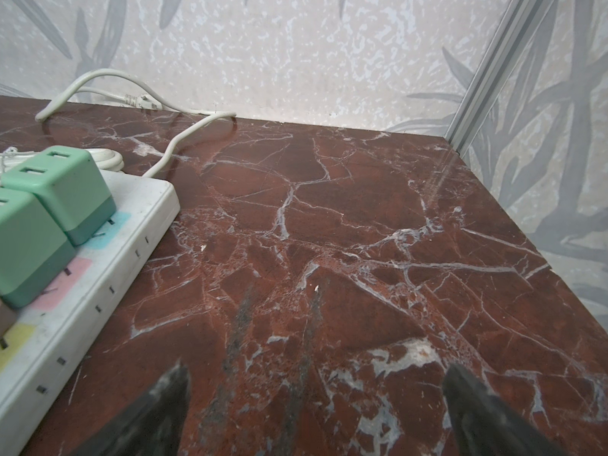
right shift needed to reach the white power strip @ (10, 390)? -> Nope
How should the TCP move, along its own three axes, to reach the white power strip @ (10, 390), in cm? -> left by 14.0, then down by 2.9, then forward by 1.5
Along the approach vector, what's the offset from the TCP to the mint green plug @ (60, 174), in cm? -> 9.0
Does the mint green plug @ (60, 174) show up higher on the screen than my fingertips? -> Yep
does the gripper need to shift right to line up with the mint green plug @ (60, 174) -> Nope
